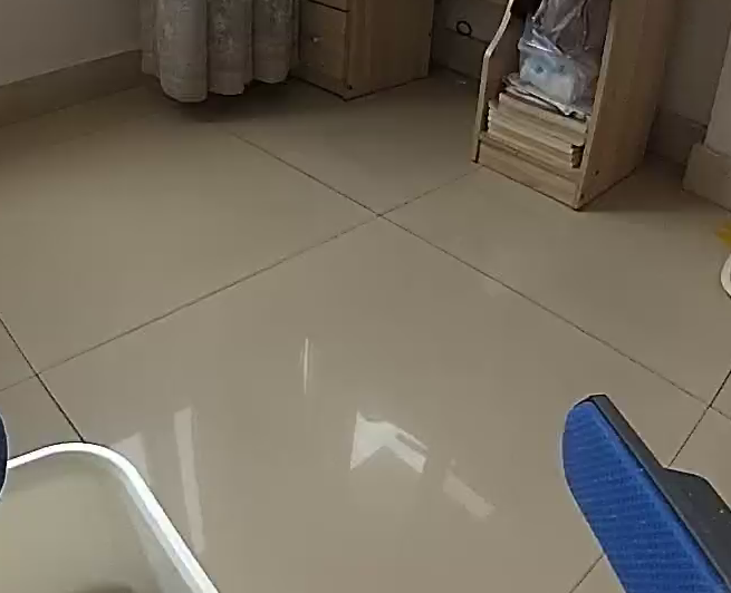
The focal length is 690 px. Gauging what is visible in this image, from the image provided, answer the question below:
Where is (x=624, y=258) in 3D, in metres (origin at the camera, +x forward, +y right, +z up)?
(1.066, 0.422, 0.054)

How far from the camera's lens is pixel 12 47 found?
1.23m

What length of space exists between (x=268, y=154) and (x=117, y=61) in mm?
478

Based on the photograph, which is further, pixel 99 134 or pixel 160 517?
pixel 99 134

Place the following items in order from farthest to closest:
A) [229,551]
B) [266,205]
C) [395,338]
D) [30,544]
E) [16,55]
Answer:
[16,55] → [266,205] → [395,338] → [229,551] → [30,544]

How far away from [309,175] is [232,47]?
0.34 metres

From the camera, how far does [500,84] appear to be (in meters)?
1.21

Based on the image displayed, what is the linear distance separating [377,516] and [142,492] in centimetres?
36.1

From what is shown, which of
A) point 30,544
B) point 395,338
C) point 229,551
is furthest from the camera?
point 395,338

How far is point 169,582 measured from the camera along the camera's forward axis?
0.36 metres

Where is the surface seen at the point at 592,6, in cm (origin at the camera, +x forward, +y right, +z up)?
(97.3, 36.7, 44.3)

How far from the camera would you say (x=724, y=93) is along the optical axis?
3.716ft

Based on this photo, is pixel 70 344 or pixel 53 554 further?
pixel 70 344

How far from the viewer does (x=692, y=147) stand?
1302mm

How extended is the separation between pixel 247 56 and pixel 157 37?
7.49 inches

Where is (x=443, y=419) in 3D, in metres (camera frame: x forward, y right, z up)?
(0.781, 0.091, -0.142)

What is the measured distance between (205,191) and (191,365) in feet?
1.37

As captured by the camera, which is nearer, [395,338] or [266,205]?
[395,338]

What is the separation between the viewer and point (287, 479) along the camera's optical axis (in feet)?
2.28

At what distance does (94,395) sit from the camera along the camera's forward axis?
0.76 meters

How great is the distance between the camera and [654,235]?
1124mm

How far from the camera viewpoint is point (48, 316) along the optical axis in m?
0.85

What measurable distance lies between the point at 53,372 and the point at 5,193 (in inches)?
18.95
